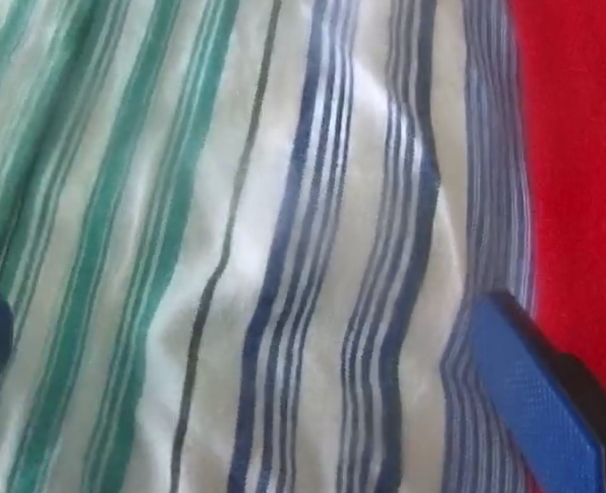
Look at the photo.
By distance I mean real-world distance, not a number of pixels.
the point at 24,69 → the point at 328,74 length - 9.5 centimetres
the point at 32,160 → the point at 155,242 length - 4.2 centimetres
the point at 456,217 → the point at 33,479 length - 13.7 centimetres
camera-to-point at 456,217 distance - 16.3 centimetres
z offset the point at 24,69 from the point at 33,479 - 3.0 centimetres
the point at 328,74 depth from viewpoint - 16.7 centimetres
the point at 418,356 camera depth - 15.0 centimetres
